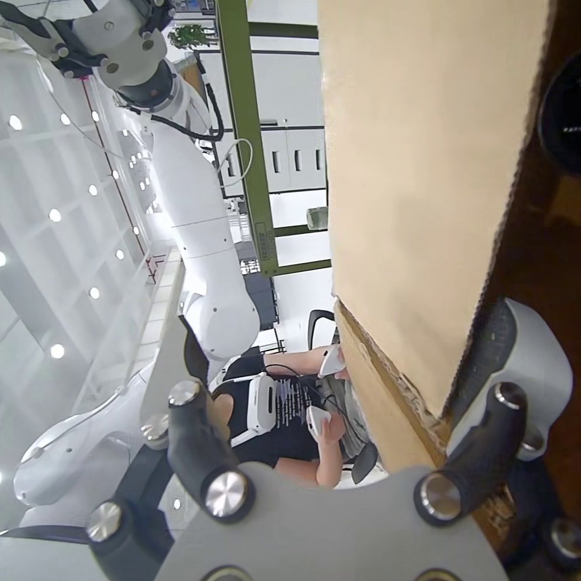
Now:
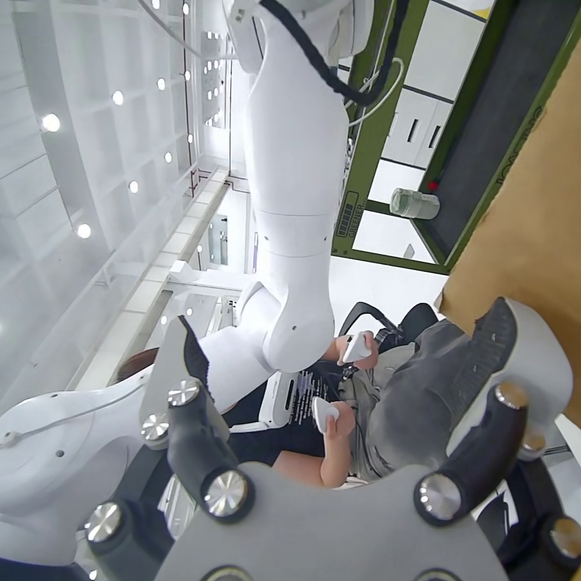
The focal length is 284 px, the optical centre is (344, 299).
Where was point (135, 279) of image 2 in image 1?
[122, 380]
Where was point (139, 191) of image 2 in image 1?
[101, 295]
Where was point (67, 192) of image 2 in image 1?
[30, 319]
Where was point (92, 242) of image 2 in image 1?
[68, 359]
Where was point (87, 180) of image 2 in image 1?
[48, 301]
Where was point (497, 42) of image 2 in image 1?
hidden
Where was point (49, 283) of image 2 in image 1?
[38, 411]
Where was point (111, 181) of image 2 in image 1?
[70, 295]
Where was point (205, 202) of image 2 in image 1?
[169, 284]
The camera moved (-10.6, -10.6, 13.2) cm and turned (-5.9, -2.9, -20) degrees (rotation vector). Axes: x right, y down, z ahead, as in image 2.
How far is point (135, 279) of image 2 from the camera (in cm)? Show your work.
Match in image 1: (122, 380)
Lens distortion: too large to triangulate
Depth ≈ 511.0 cm
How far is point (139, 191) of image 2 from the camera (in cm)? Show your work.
Match in image 1: (101, 295)
Lens distortion: too large to triangulate
Depth ≈ 521.4 cm
